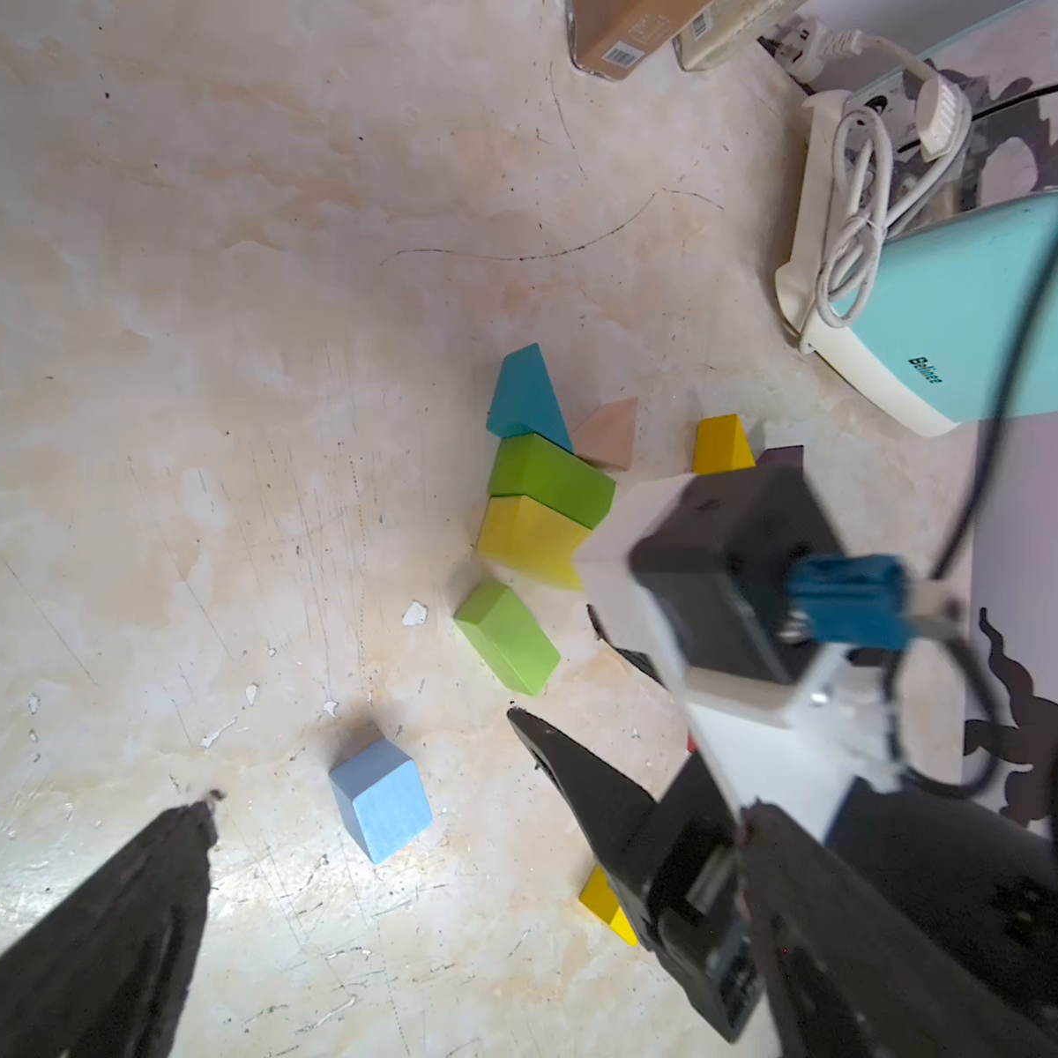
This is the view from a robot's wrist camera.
true width of the light blue cube = 3.6 cm
